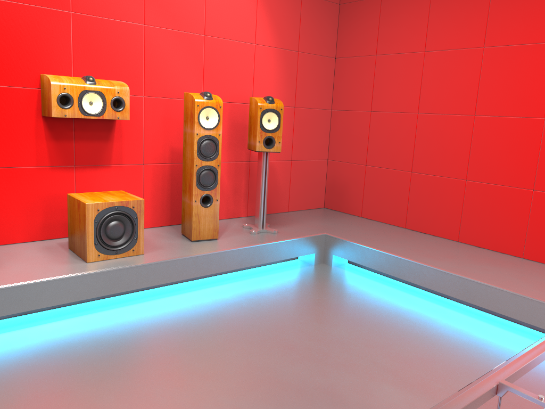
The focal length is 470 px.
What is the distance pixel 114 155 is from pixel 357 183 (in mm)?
2274

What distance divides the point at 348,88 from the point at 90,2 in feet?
7.92

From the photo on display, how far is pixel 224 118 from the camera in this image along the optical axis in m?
3.94

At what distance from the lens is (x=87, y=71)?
10.4 feet

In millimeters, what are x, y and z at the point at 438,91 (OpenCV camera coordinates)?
(1344, -912, 3825)

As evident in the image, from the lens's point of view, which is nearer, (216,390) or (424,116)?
(216,390)

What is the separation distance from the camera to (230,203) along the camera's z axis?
4.14m

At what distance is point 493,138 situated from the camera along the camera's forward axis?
11.5 ft

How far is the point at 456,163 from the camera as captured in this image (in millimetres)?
3755

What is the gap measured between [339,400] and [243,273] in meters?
1.62

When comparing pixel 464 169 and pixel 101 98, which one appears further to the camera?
pixel 464 169

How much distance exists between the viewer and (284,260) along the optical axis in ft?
12.7

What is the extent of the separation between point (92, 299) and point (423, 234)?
264cm

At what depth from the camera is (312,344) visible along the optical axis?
2.48 metres

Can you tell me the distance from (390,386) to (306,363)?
0.40 metres

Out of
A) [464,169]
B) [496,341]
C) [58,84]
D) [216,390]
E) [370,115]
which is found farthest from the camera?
[370,115]

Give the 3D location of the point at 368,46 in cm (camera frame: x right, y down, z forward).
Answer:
(88, -145, 433)

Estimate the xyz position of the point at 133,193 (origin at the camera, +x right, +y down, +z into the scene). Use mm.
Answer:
(-1042, -82, 3546)

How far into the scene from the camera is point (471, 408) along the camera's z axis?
0.82 metres

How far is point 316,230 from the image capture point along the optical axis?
3922 millimetres

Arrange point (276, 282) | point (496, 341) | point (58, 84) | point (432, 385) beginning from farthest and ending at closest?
point (276, 282)
point (58, 84)
point (496, 341)
point (432, 385)

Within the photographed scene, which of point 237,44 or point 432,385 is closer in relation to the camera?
point 432,385

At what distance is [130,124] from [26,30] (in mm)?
866
